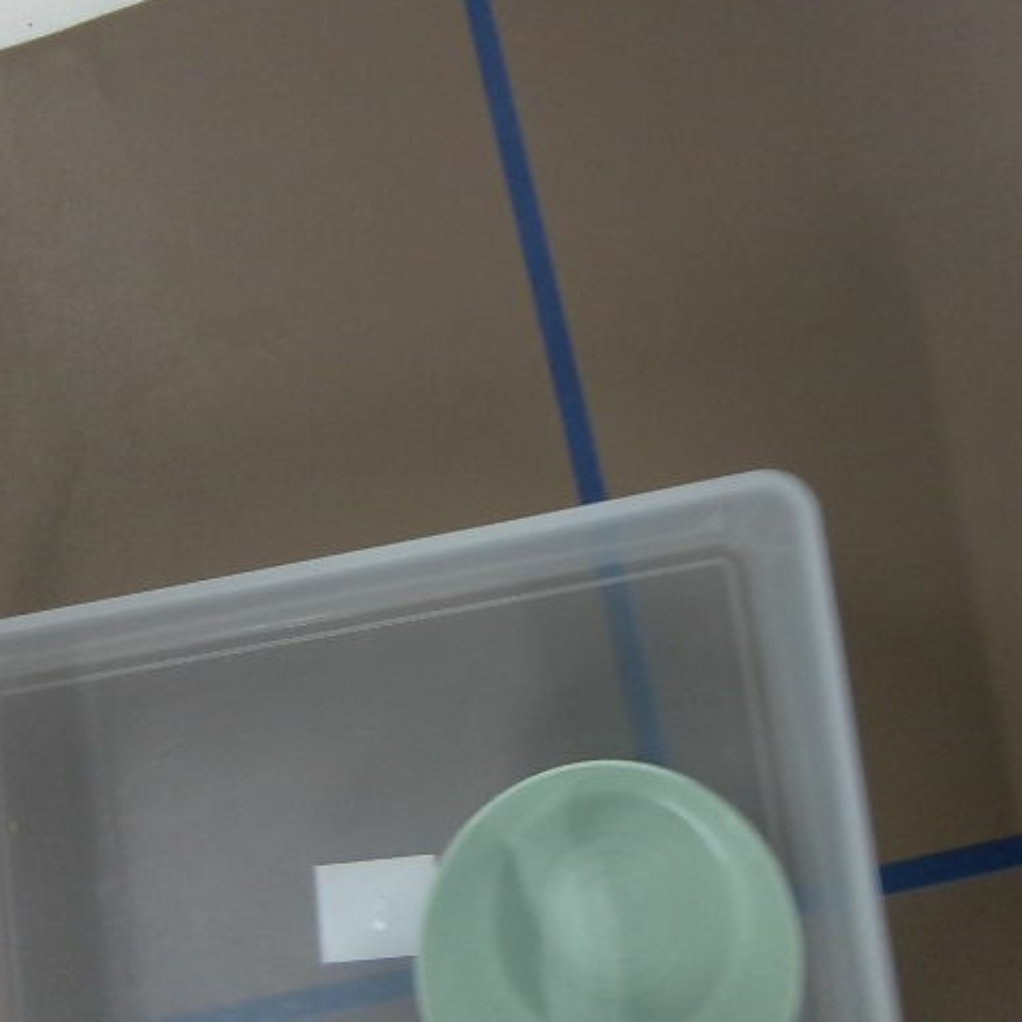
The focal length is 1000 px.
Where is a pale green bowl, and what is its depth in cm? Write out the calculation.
Pixel: (605, 894)
Edge pixels: (433, 891), (789, 891)
Span in pixels = 789 - 433 = 356 px
Actual span ≈ 12.4 cm
Depth = focal length × actual span / span in pixels = 1000 × 12.4 / 356 = 34.8 cm
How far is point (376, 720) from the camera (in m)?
0.390
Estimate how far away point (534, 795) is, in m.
0.358
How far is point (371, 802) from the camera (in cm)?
38.6
